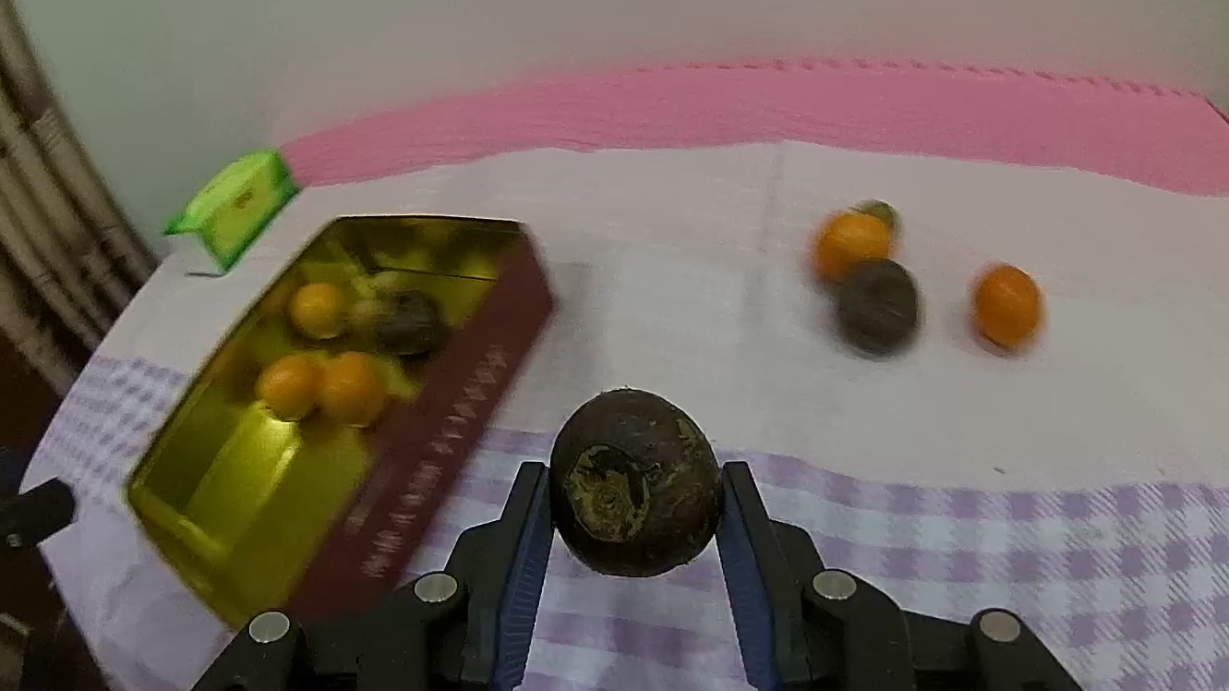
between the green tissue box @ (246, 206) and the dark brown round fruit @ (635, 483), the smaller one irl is the dark brown round fruit.
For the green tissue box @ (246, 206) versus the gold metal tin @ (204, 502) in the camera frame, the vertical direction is up.
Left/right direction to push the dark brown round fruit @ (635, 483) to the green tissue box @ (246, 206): left.
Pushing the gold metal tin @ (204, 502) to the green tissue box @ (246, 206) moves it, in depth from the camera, farther
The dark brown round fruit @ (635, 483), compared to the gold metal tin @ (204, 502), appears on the right side in the image.
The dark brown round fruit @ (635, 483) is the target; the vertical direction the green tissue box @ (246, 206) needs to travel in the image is down.
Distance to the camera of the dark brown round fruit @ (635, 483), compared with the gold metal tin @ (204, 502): closer.
